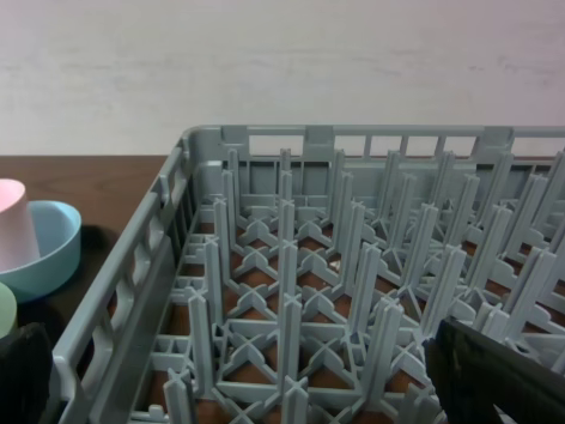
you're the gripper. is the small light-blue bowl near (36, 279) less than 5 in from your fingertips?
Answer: No
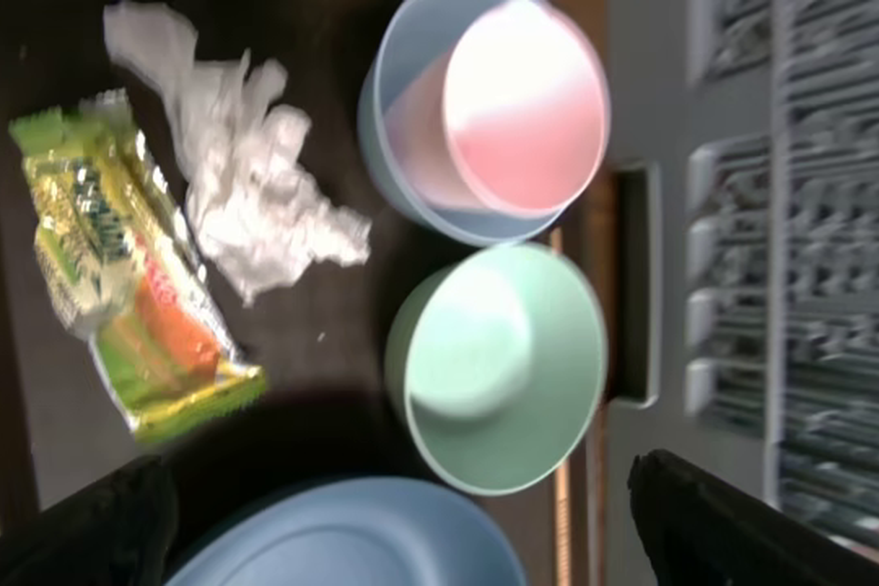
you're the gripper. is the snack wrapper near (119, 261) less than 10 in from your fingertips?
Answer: Yes
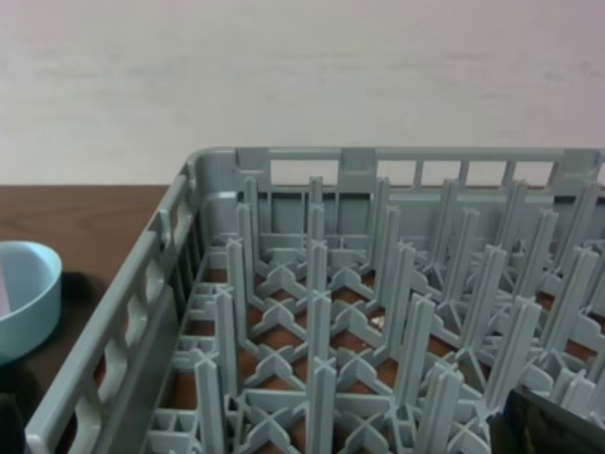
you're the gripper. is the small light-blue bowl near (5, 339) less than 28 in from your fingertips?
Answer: Yes
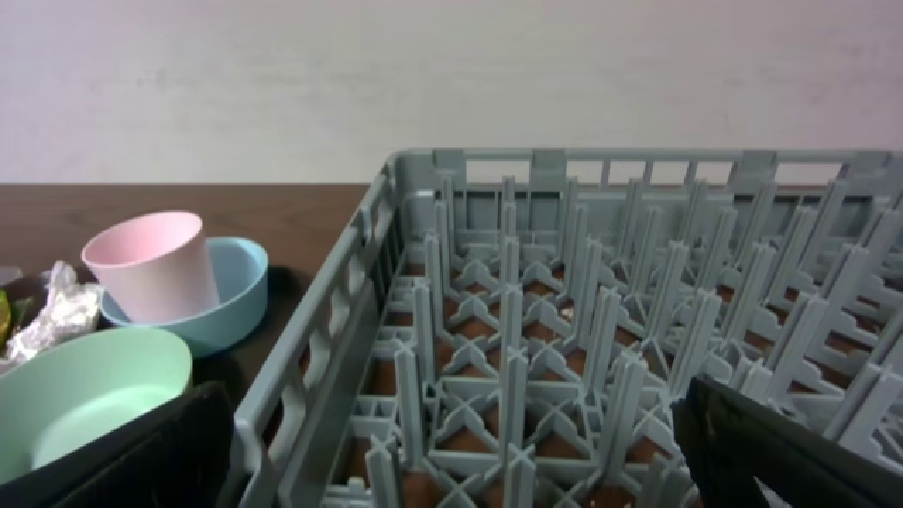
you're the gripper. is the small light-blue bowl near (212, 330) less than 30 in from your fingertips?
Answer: Yes
